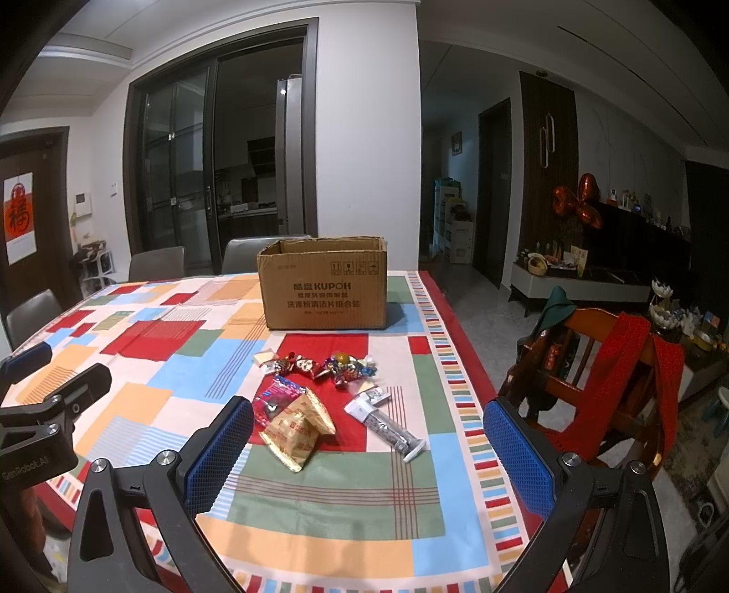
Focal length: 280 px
> How much further away from here is the spot at (219, 179) than the box at (323, 287)? Round it. Tell me briefly.
by 287 centimetres
> Less than 400 centimetres from the camera: is that where the spot at (559, 142) is?
Yes.
> More than 10 centimetres between the camera and the tabletop at (319, 515)?
Yes.
> Camera-to-gold packet at (295, 429) range? Round it. Tell me briefly.
Its depth is about 27 centimetres.
> Please give distance of the spot at (461, 207) from the gold packet at (295, 429). Round it. Tell me briefly.
Best guess: 393 centimetres.
